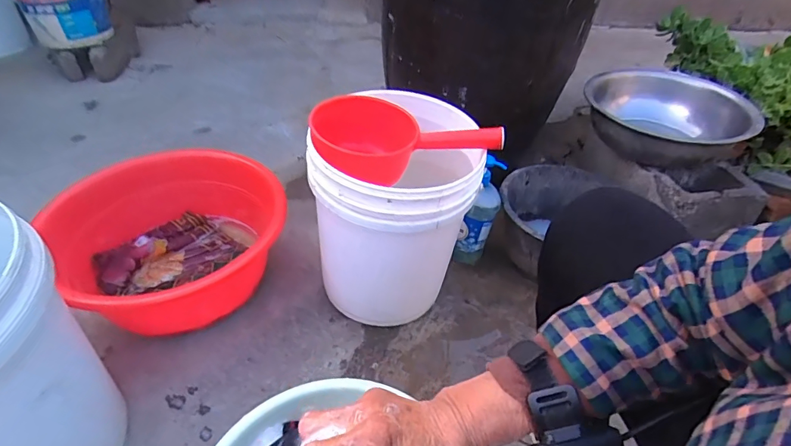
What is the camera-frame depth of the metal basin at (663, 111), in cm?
103.5
